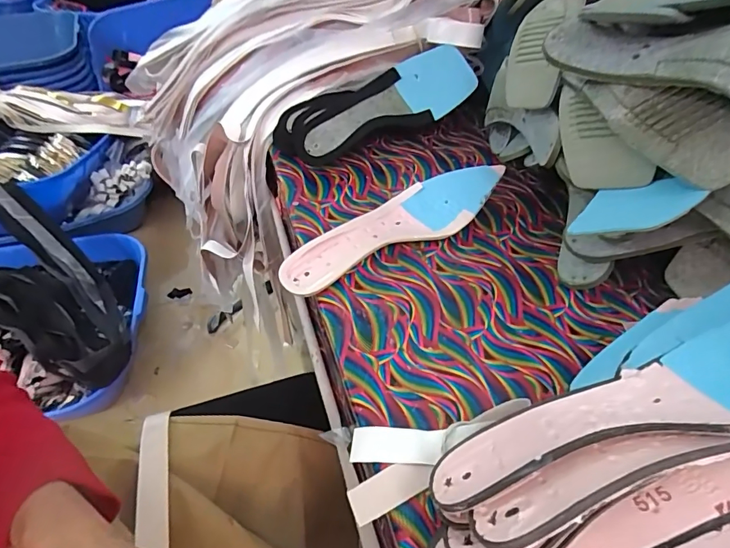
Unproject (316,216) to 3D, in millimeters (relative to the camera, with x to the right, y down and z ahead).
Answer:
(-51, -60, 470)

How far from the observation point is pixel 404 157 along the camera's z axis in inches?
21.67

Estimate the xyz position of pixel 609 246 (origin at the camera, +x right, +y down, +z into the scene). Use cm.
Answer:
(21.3, -2.4, 38.1)

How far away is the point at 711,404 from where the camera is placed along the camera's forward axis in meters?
0.211

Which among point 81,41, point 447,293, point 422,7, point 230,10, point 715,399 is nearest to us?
point 715,399

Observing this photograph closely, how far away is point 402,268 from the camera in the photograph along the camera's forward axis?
16.66 inches

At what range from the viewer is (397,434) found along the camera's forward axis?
0.311 m

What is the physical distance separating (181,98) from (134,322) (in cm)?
59.6

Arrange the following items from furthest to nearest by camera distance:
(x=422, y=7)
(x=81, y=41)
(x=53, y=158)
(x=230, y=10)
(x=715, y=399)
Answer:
1. (x=81, y=41)
2. (x=53, y=158)
3. (x=230, y=10)
4. (x=422, y=7)
5. (x=715, y=399)

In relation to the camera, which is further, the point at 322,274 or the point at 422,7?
the point at 422,7

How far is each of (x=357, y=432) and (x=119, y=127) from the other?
147.6cm

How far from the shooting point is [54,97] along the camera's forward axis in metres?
1.488

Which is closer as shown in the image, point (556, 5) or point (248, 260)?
point (556, 5)

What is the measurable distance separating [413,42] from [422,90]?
0.218ft

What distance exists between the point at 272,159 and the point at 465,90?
248 millimetres

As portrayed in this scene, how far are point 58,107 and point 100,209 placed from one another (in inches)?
16.94

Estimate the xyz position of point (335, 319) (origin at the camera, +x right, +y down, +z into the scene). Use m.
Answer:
(-0.024, 0.039, 0.379)

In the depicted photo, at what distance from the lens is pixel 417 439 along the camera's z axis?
30.8 centimetres

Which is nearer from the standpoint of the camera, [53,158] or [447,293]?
[447,293]

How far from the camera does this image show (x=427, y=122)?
0.563 metres

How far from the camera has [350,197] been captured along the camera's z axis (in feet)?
1.626

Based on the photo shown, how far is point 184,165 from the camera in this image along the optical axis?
0.649 m

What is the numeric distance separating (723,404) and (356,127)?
42.5 cm
